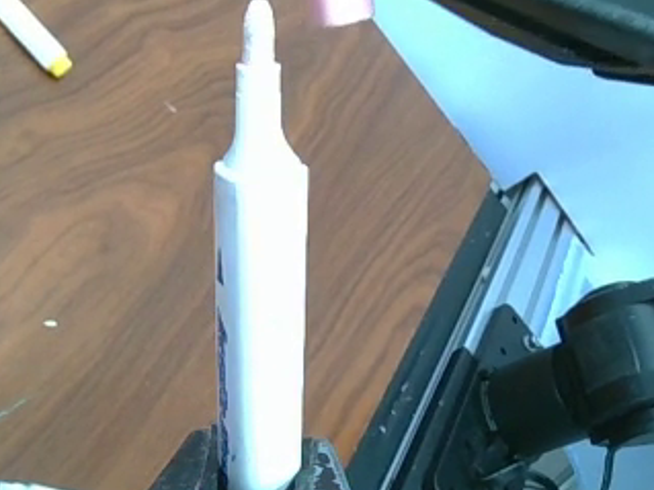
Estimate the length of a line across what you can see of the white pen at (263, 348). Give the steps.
Physical size: about 1.2 cm
Edge pixels: (218, 348), (302, 348)
Size in the image = 302 - 218 = 84 px
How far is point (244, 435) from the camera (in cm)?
11.4
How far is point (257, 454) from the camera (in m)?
0.115
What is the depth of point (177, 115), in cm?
44.9
